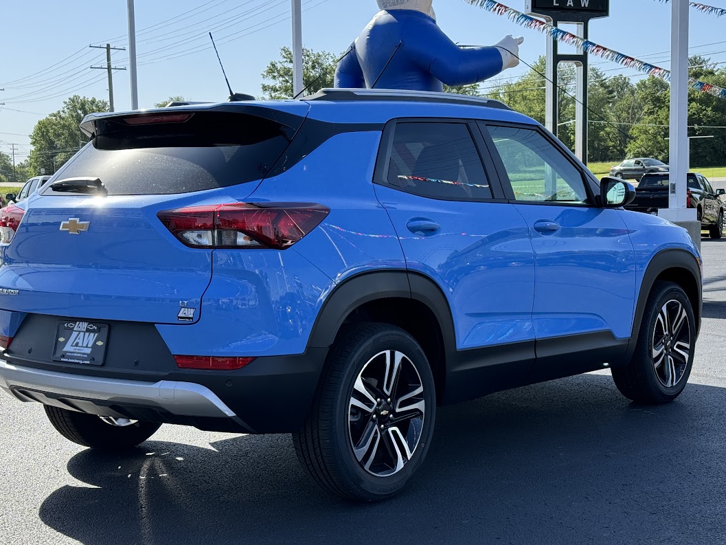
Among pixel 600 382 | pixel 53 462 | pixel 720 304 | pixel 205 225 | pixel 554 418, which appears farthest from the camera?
pixel 720 304

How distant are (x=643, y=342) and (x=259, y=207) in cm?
323

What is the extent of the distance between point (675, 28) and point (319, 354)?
10.2 m

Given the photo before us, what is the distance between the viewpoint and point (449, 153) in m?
4.92

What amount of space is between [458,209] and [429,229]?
0.28m

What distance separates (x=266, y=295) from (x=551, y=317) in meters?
2.01

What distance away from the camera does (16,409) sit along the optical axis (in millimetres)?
6381

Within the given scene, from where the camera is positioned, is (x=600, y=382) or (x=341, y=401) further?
(x=600, y=382)

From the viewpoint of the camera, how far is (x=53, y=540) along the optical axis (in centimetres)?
396

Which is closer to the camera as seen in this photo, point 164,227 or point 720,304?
point 164,227

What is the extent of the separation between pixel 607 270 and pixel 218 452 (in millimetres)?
2457

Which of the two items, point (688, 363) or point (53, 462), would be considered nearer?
point (53, 462)

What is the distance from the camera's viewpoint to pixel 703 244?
24.5m

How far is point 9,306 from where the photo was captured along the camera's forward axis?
4.41 metres

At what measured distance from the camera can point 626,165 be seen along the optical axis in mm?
68472

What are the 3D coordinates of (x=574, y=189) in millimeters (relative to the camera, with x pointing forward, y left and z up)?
(5672, -1229, 483)

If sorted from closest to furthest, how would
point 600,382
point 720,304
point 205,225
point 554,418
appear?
point 205,225
point 554,418
point 600,382
point 720,304

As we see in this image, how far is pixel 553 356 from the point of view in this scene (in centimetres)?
533

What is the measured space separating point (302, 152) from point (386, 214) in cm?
48

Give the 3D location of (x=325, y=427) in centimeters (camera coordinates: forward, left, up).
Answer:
(410, 16, -66)

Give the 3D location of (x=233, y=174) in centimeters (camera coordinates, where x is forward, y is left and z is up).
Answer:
(401, 53, 40)

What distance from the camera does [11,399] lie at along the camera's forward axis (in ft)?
22.0

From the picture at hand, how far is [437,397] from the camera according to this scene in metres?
4.82
